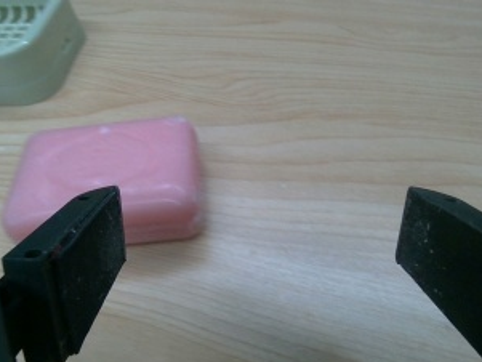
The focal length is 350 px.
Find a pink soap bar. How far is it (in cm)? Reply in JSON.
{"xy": [136, 156], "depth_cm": 14.4}
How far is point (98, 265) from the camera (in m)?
0.080
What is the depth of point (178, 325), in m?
0.131
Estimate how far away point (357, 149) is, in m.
0.178
